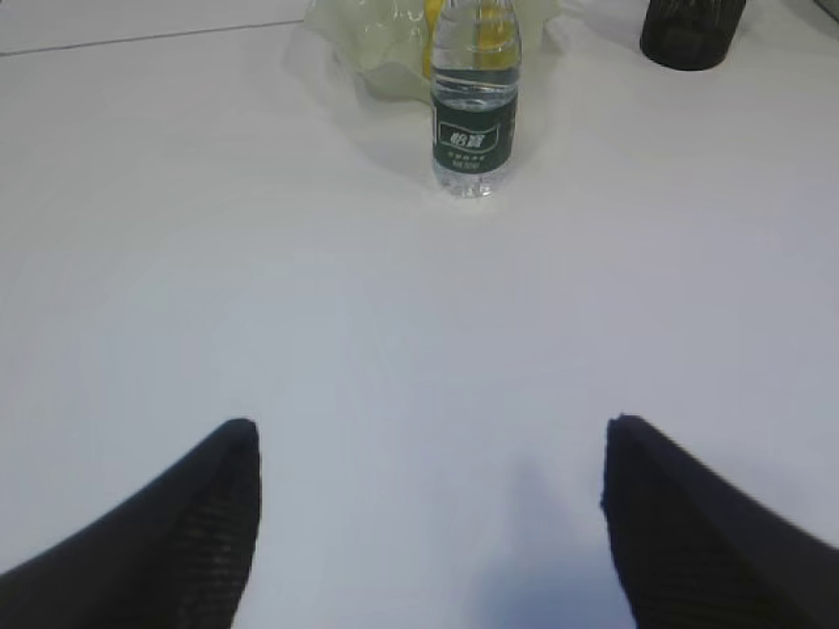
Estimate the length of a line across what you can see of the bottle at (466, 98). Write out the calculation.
Actual size ≈ 5.7 cm
Opposite edges: (431, 98), (517, 98)
Size in the image = 517 - 431 = 86 px
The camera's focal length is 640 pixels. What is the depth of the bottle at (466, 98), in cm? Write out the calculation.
Depth = focal length * actual size / size in the image = 640 * 5.7 / 86 = 42.4 cm
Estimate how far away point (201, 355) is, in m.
0.41
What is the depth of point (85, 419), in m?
0.38
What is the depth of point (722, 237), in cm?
46.2
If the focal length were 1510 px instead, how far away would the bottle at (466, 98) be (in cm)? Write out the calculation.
Depth = focal length * actual size / size in the image = 1510 * 5.7 / 86 = 100.1 cm
